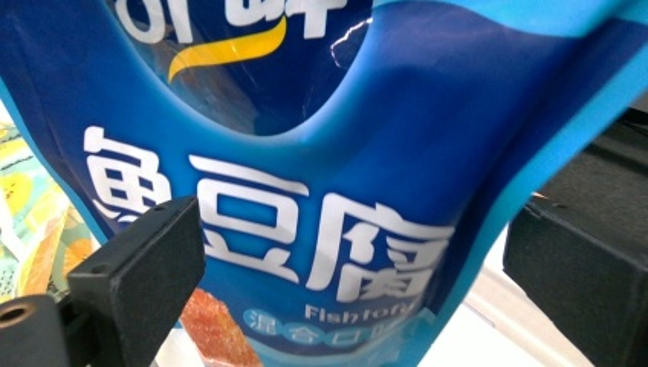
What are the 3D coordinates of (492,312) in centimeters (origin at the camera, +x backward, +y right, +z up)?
(-22.4, 11.5, -8.8)

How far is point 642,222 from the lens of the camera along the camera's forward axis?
112.2 cm

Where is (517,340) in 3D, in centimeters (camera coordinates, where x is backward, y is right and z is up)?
(-21.3, 12.5, -10.2)

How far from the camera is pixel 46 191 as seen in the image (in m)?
0.22

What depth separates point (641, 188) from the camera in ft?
4.05

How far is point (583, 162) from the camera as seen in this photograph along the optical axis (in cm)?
133.5

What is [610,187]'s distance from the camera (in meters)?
1.24

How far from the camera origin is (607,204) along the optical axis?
46.39 inches

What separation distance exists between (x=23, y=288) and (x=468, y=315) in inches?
10.05

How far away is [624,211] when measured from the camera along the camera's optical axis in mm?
1155

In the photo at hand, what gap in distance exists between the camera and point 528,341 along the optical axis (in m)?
0.21

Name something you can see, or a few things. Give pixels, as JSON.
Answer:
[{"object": "blue pouch", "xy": [306, 190]}]

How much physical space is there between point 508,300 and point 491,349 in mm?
33

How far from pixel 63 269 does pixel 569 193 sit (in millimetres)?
1478

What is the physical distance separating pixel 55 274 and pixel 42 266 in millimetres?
30

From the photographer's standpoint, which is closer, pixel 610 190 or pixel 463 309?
pixel 463 309
